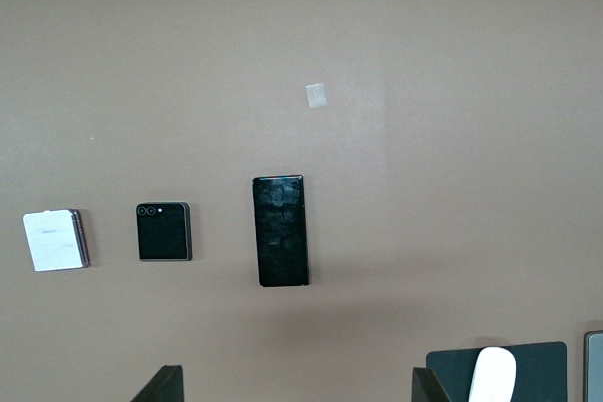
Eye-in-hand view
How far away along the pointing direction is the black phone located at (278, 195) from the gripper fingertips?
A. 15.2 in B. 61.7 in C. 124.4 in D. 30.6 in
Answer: A. 15.2 in
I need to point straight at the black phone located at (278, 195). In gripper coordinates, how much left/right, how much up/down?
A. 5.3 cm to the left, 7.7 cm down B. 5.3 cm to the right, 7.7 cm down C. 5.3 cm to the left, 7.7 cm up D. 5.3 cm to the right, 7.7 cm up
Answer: C. 5.3 cm to the left, 7.7 cm up
